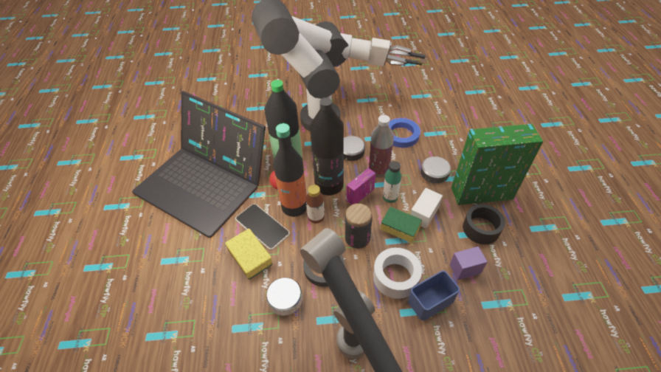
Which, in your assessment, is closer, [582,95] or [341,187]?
[341,187]

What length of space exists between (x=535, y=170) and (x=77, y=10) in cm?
211.0

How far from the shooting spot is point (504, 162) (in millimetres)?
1049

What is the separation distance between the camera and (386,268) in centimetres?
105.3

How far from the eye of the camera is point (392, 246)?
1.093m

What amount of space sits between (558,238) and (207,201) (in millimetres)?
970

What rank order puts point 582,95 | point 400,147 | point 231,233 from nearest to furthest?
point 231,233, point 400,147, point 582,95

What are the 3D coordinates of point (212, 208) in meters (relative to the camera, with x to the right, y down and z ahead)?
(-0.335, 0.064, 1.174)

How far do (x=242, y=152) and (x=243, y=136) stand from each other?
52 millimetres

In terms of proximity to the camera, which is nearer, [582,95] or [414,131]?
[414,131]

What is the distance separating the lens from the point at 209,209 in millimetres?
1171

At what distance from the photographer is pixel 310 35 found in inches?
47.32

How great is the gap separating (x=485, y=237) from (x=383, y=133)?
0.378m

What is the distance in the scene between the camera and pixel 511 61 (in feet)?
5.293

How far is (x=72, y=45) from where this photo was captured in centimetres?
176.7

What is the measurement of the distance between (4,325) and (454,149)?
4.263 ft

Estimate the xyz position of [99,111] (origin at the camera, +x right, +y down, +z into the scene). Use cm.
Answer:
(-82.9, -26.9, 148.2)

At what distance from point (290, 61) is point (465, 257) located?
715 millimetres

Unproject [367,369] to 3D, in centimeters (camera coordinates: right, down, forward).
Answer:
(8.1, 40.0, 89.8)

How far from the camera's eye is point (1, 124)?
57.03 inches

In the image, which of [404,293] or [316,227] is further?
[316,227]

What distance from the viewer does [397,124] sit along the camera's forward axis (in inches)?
54.08

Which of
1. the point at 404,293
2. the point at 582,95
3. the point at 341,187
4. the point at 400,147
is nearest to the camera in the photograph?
the point at 404,293
